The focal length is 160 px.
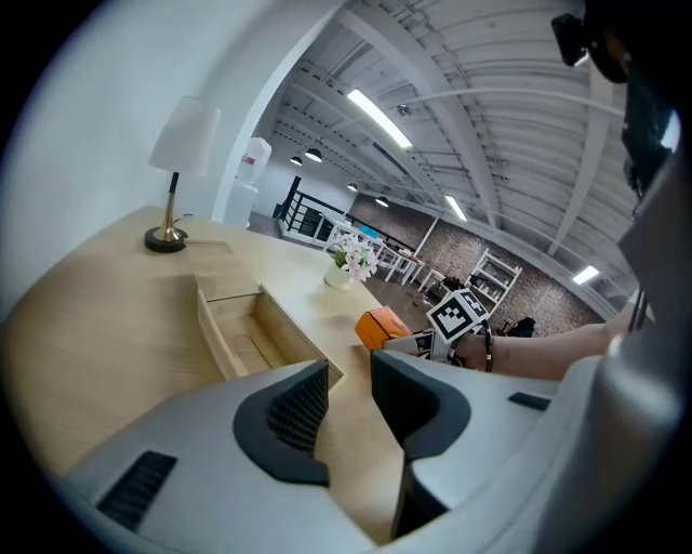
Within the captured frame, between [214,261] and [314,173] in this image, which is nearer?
[214,261]

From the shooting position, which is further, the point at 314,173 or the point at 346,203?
the point at 346,203

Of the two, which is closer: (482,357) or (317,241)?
(482,357)

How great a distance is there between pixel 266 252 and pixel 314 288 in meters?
0.24

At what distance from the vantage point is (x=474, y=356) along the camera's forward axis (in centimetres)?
22.0

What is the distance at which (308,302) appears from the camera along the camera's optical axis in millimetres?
451

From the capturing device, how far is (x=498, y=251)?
3.48m

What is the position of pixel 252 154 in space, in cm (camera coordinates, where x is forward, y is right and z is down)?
(116.1, -87.2, -112.2)

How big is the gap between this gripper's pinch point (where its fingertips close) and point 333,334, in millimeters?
292

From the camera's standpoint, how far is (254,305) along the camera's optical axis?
0.928ft

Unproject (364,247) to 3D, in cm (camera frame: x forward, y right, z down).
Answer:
(59.6, 6.4, -10.9)

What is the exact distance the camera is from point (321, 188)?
515.1cm

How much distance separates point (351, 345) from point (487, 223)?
5.33m

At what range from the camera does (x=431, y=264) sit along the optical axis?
4671 mm

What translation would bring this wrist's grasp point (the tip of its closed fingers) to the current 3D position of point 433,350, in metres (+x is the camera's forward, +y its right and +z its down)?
(0.138, 0.138, 0.073)

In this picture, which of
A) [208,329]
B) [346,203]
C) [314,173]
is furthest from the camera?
[346,203]

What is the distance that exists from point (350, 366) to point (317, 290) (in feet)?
0.90

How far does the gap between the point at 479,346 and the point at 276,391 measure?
0.30m

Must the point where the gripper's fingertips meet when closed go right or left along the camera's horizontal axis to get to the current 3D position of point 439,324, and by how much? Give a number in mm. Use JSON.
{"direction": "right", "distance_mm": 147}

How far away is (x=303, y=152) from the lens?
454.8 cm

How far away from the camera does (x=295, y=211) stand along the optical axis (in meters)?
3.27

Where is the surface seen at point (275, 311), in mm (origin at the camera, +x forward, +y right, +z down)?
(264, -125, 60)

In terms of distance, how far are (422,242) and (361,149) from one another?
10.647 ft

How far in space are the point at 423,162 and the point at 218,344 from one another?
4495 mm

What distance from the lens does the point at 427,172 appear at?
11.394 feet

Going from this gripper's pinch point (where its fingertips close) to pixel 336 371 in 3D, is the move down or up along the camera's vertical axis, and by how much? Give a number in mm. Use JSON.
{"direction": "down", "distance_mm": 79}

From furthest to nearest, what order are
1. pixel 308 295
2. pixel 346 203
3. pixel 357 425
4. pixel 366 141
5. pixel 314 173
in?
pixel 346 203
pixel 314 173
pixel 366 141
pixel 308 295
pixel 357 425
